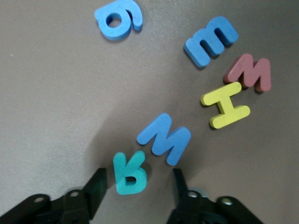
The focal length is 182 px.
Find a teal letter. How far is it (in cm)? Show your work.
Position in the image: (129, 173)
Edges: (114, 174), (145, 171)
Span in pixels = √((145 − 114)² + (174 − 171)²) = 31 px
Real span ≈ 2.5 cm
Depth = focal length × real span / span in pixels = 182 × 2.5 / 31 = 14.7 cm
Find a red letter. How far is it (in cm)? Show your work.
Position in the image: (248, 72)
Edges: (230, 66), (270, 77)
Span in pixels = √((270 − 230)² + (77 − 66)²) = 41 px
Real span ≈ 3.3 cm
Depth = focal length × real span / span in pixels = 182 × 3.3 / 41 = 14.6 cm
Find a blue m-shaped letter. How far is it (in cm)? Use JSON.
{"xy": [210, 41], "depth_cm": 13.7}
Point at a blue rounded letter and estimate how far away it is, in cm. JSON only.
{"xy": [118, 18], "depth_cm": 13.9}
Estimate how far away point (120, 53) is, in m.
0.142
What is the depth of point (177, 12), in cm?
14.0
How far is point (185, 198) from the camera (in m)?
0.110
